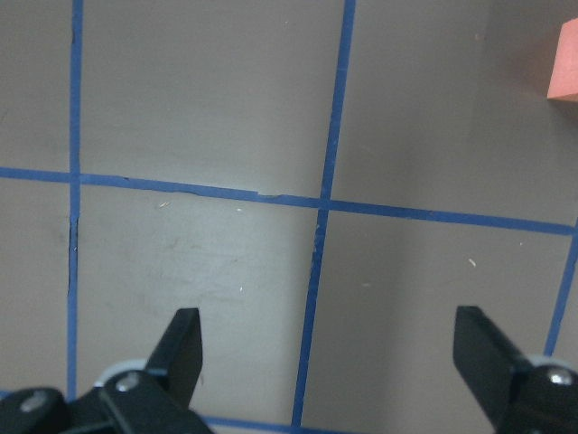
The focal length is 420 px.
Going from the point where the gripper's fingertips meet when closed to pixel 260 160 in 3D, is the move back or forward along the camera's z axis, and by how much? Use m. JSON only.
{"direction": "forward", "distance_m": 0.234}

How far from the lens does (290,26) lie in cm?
37.0

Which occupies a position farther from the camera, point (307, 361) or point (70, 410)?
point (307, 361)

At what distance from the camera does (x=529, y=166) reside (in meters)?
0.385

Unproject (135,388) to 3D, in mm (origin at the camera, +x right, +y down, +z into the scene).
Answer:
(-37, 40, 97)

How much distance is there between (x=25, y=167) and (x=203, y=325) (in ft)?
0.752

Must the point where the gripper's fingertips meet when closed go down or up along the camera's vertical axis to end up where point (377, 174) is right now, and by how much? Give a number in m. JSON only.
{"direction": "up", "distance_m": 0.077}

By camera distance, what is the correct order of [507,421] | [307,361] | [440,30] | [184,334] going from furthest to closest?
[307,361] > [440,30] > [184,334] > [507,421]

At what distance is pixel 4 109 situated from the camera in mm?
393

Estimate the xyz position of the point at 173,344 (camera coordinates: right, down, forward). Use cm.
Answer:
(-3.5, 3.6, 11.9)

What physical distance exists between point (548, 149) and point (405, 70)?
150 millimetres

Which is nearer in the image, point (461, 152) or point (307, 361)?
point (461, 152)

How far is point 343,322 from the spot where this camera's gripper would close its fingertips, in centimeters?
27.3

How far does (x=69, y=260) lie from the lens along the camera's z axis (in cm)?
41.9

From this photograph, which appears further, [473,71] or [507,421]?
[473,71]

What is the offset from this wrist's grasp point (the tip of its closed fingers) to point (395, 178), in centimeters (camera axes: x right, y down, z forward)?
(8.0, -7.3, 23.3)

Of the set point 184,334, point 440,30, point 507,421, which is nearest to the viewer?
point 507,421

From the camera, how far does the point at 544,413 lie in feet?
0.280

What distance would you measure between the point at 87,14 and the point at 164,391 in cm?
38.5

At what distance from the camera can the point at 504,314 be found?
41.3cm

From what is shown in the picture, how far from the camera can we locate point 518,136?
38.1cm

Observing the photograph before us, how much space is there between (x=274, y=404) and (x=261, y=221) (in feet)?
0.643

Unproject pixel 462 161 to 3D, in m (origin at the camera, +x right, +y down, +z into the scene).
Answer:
(0.152, -0.050, 0.387)

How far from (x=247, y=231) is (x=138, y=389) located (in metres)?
0.311

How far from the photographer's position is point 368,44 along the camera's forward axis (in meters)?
0.371

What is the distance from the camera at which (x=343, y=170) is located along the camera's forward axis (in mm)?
392

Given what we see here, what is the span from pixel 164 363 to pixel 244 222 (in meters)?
0.297
